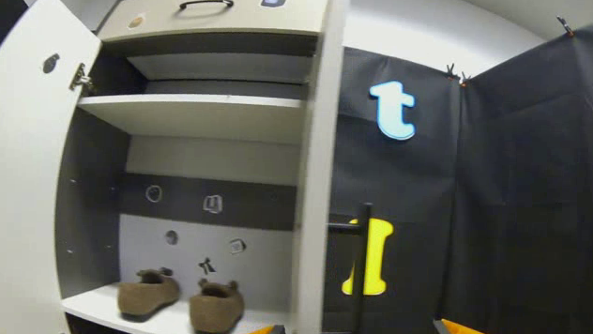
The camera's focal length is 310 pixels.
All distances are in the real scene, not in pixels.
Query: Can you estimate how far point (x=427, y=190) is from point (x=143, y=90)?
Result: around 109.5 cm
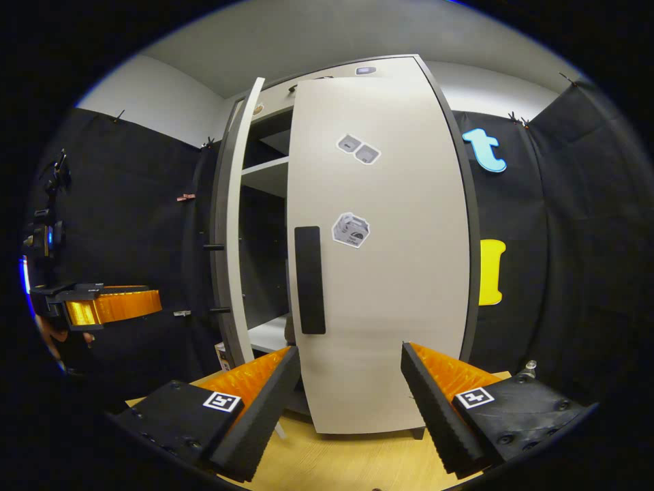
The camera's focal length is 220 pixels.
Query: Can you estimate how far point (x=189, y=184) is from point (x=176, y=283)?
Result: around 70.2 cm
